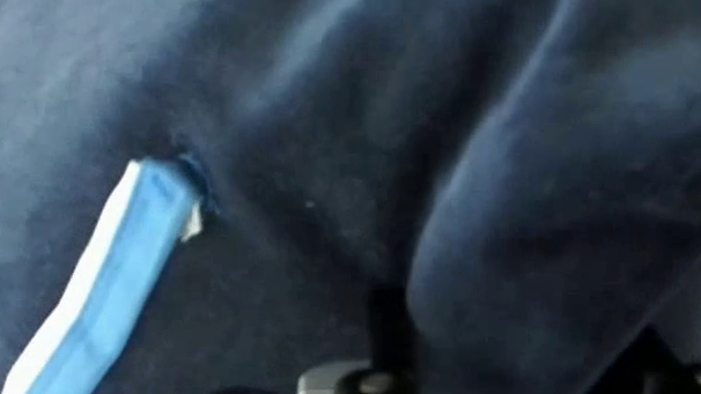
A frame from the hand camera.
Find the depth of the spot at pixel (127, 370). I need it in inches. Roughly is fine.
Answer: Roughly 6 inches from the viewpoint.
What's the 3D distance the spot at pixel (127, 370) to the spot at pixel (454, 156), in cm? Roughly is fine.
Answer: Roughly 7 centimeters.
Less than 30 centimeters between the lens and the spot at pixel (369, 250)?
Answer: Yes.
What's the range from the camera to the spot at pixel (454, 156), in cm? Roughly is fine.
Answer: I'd estimate 13 centimeters.
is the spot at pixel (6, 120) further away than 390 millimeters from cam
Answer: No.
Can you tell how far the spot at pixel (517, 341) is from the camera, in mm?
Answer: 123 millimeters from the camera.
